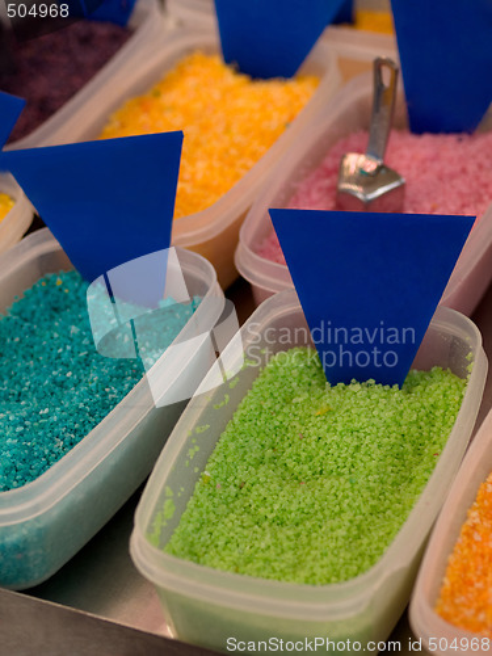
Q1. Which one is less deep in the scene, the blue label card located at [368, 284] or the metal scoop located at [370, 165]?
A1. Between the blue label card located at [368, 284] and the metal scoop located at [370, 165], the one more in the foreground is the blue label card.

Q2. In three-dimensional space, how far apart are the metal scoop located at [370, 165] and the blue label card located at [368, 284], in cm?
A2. A string stretched from the metal scoop located at [370, 165] to the blue label card located at [368, 284] would measure 16.1 cm.

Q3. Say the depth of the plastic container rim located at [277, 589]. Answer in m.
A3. The camera is separated from the plastic container rim located at [277, 589] by 0.530 m.

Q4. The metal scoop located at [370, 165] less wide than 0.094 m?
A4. yes

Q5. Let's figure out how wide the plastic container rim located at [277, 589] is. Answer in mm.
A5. The true width of the plastic container rim located at [277, 589] is 120 mm.

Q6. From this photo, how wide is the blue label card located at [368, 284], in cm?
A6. Width-wise, the blue label card located at [368, 284] comes in at 8.7 cm.

